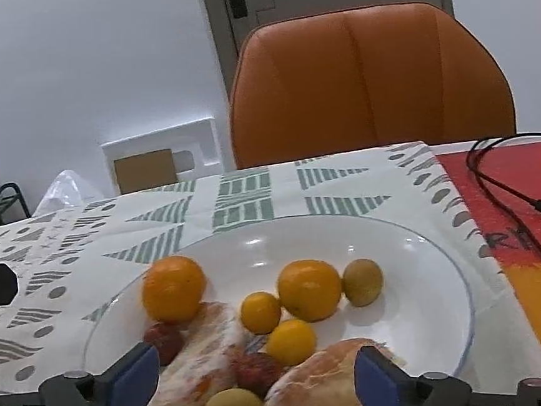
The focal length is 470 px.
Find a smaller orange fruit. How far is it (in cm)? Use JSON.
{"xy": [259, 309], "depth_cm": 26.8}
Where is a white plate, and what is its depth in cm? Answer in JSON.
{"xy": [422, 315], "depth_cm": 23.6}
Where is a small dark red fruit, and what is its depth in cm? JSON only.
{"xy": [256, 371], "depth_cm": 22.4}
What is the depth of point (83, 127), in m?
1.758
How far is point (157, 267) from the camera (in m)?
0.283
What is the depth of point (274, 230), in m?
0.325
